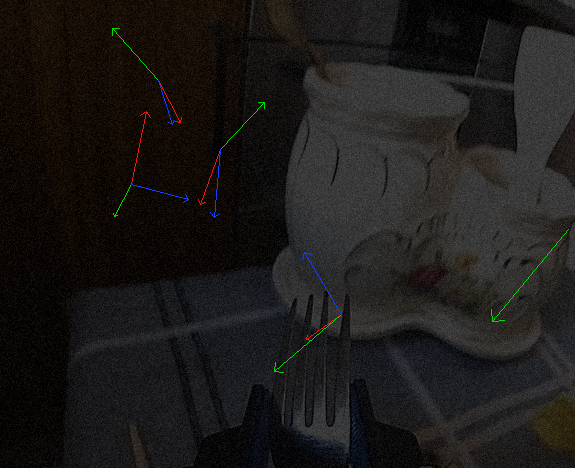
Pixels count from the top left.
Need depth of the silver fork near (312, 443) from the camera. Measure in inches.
4 inches

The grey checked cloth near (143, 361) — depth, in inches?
9 inches

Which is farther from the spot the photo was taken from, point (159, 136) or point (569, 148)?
point (569, 148)

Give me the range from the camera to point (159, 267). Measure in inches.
20 inches

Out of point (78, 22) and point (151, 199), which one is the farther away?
point (151, 199)

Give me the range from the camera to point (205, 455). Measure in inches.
3 inches

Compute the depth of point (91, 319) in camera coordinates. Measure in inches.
10 inches

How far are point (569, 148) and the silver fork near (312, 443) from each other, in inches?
43 inches

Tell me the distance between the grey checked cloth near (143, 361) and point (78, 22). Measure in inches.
12 inches

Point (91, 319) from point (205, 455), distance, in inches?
8 inches

